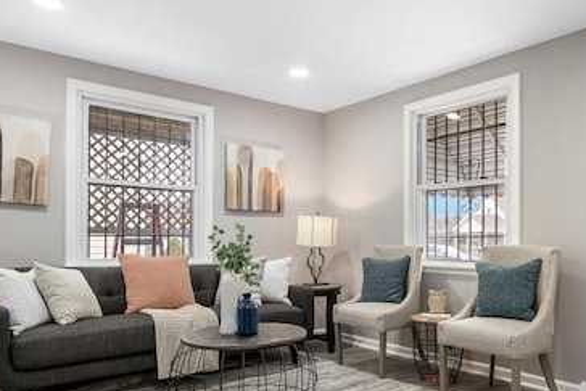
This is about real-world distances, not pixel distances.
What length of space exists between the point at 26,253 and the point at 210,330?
1.76 meters

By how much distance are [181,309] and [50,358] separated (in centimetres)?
88

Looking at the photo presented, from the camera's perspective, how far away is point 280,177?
5074 millimetres

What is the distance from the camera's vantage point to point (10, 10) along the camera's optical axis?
3.48 meters

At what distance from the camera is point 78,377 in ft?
10.2

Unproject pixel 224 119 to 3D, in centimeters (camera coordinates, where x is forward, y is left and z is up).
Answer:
(486, 60, 69)

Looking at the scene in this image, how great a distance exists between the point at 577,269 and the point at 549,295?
1.19 ft

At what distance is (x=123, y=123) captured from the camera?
4505mm

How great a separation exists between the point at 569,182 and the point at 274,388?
8.11ft

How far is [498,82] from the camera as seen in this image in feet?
11.8

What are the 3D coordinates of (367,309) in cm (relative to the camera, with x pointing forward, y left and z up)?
(370, -59, -90)

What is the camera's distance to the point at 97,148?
4.37 m

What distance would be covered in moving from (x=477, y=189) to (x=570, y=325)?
4.52 ft

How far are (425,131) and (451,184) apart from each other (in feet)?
2.02

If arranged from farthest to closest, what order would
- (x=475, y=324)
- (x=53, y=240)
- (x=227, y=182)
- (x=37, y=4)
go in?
(x=227, y=182)
(x=53, y=240)
(x=37, y=4)
(x=475, y=324)

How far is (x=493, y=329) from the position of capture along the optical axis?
8.77 ft

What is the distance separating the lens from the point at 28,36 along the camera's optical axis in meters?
3.87

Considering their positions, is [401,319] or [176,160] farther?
[176,160]

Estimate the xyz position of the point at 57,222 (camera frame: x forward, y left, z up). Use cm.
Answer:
(403, 175, -24)

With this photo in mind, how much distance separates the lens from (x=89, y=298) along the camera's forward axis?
351 centimetres

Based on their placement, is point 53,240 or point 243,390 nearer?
point 243,390

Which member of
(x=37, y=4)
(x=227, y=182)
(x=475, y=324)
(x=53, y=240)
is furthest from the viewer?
(x=227, y=182)

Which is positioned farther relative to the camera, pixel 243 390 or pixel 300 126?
pixel 300 126
